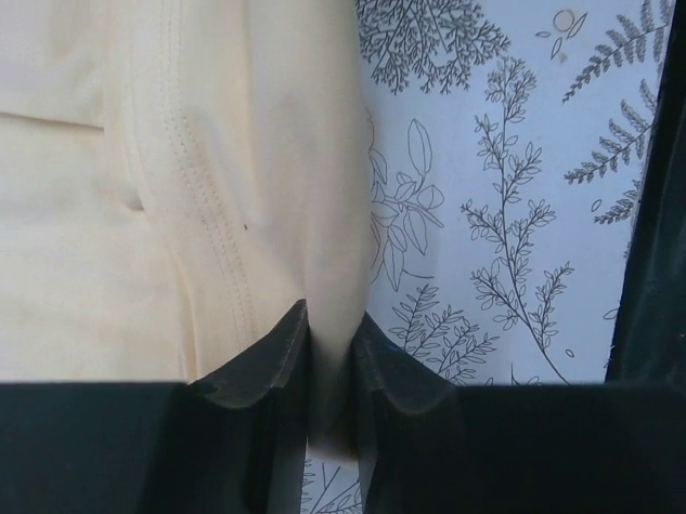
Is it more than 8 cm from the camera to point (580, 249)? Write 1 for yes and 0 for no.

1

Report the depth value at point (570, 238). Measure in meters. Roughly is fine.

About 0.16 m.

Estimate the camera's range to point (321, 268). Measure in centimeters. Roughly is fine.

It's roughly 12 cm from the lens.

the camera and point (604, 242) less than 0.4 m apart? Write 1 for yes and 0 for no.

1

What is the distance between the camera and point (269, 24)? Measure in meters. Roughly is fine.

Its depth is about 0.12 m.

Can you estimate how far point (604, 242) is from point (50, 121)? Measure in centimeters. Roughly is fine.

The distance is about 21 cm.

